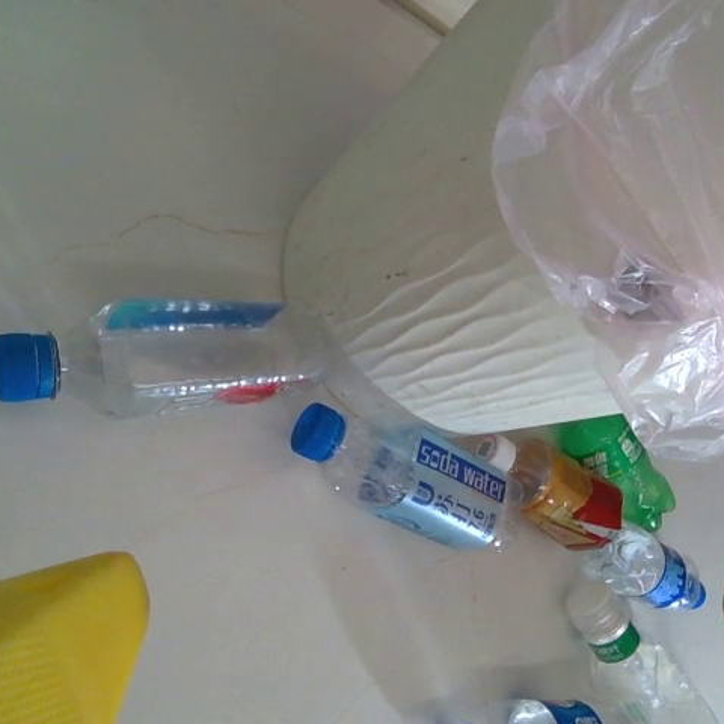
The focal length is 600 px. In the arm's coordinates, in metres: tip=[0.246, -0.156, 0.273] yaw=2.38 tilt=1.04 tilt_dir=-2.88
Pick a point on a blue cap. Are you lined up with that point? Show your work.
Blue cap: pixel (23, 361)
Going straight down, the gripper lands at: (75, 591)
Error right in the picture ≈ -0.047 m
Error up in the picture ≈ 0.092 m
Picture right, in the arm's axes = (cos(yaw), sin(yaw)) = (cos(2.38), sin(2.38)) = (-0.724, 0.690)
Picture up, in the arm's axes = (-sin(yaw), cos(yaw)) = (-0.690, -0.724)
Move = error right * picture right + error up * picture up = -0.047 * (-0.724, 0.690) + 0.092 * (-0.690, -0.724) = (-0.029, -0.099) m
New position = tip + move = (0.246, -0.156) + (-0.029, -0.099) = (0.217, -0.255) m
Length of the move = sqrt((-0.029)^2 + (-0.099)^2) = 0.103 m
Lined up (within 0.02 m)? 0.103 >= 0.02, so no
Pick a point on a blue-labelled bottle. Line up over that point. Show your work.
Blue-labelled bottle: pixel (150, 355)
Going straight down, the gripper lands at: (75, 591)
Error right in the picture ≈ 0.002 m
Error up in the picture ≈ 0.104 m
Picture right, in the arm's axes = (cos(yaw), sin(yaw)) = (cos(2.38), sin(2.38)) = (-0.724, 0.690)
Picture up, in the arm's axes = (-sin(yaw), cos(yaw)) = (-0.690, -0.724)
Move = error right * picture right + error up * picture up = 0.002 * (-0.724, 0.690) + 0.104 * (-0.690, -0.724) = (-0.073, -0.074) m
New position = tip + move = (0.246, -0.156) + (-0.073, -0.074) = (0.173, -0.230) m
Length of the move = sqrt((-0.073)^2 + (-0.074)^2) = 0.104 m
Lined up before moving (within 0.02 m)? 0.104 >= 0.02, so no
